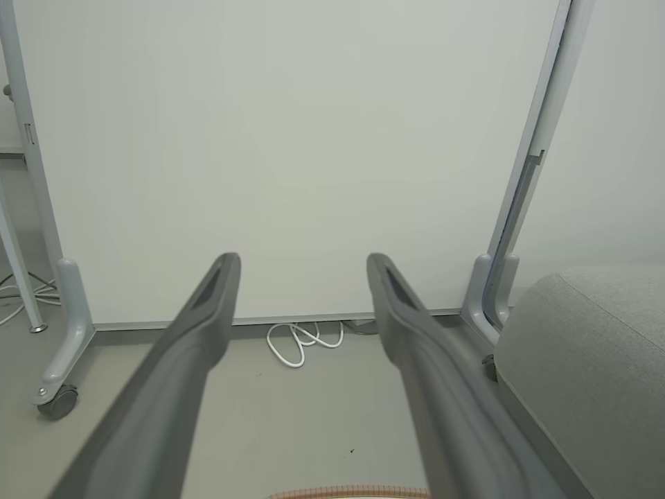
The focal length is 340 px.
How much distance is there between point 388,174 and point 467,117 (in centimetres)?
19.2

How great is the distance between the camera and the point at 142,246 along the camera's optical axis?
668 millimetres

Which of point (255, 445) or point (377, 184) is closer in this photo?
point (255, 445)

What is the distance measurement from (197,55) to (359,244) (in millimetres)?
483

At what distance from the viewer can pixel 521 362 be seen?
60.2cm

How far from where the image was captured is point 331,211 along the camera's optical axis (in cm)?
71.6

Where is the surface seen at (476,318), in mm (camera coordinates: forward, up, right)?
(887, -176, 371)

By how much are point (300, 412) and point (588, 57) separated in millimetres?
917

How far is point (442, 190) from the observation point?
29.37 inches

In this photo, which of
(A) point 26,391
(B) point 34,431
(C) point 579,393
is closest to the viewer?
(C) point 579,393

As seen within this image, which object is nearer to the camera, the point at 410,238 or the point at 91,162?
the point at 91,162

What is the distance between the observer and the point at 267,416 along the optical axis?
65.4 cm

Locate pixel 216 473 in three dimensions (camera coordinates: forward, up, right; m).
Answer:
(0.548, -0.368, -0.190)

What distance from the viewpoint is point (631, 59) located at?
684 millimetres

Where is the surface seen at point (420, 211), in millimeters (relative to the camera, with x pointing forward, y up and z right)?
(759, 85, 195)

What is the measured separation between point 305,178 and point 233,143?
15.2 cm

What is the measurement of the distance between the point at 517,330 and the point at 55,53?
36.00 inches

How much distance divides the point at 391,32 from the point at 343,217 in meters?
0.358

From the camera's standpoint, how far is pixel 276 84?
586mm

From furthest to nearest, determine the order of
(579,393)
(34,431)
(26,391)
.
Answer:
(26,391), (34,431), (579,393)

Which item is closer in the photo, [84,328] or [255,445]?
[255,445]

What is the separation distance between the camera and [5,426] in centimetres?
56.3

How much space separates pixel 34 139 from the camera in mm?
543
